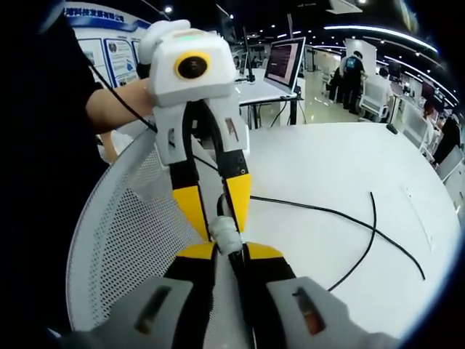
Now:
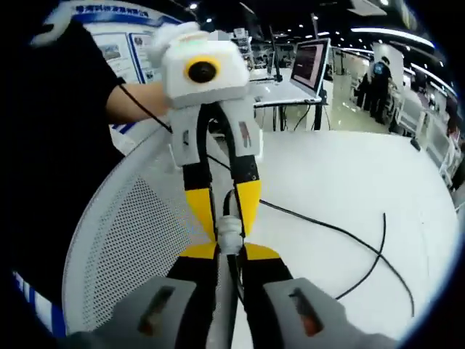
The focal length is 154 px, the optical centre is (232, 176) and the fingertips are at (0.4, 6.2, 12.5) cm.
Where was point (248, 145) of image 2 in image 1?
[236, 140]
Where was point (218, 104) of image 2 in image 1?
[204, 101]
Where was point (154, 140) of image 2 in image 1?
[140, 143]
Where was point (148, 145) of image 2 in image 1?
[134, 148]
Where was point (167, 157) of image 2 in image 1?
[154, 159]
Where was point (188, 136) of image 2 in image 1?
[174, 134]
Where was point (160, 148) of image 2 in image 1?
[146, 151]
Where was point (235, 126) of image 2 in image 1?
[221, 122]
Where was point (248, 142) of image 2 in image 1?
[235, 138]
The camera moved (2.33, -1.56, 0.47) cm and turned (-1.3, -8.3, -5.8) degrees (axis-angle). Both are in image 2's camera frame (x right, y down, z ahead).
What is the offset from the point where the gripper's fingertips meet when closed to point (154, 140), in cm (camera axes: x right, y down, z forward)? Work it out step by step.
Same point in image 1: (140, 143)
Lens distortion: too large to triangulate
Estimated depth ≈ 21.3 cm
Right of the camera ≈ -12.0 cm
Down from the camera ≈ -5.6 cm
Offset = (right, down, depth) - fingertips = (-12.0, -5.6, 21.3) - (0.4, 6.2, 12.5) = (-12.4, -11.8, 8.8) cm
Between the fingers? no
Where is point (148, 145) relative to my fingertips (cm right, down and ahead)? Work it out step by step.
Same point in image 1: (134, 148)
Lens distortion: too large to triangulate
Estimated depth ≈ 20.3 cm
Right of the camera ≈ -12.5 cm
Down from the camera ≈ -4.7 cm
Offset = (right, down, depth) - fingertips = (-12.5, -4.7, 20.3) - (0.4, 6.2, 12.5) = (-12.9, -10.9, 7.8) cm
Between the fingers? no
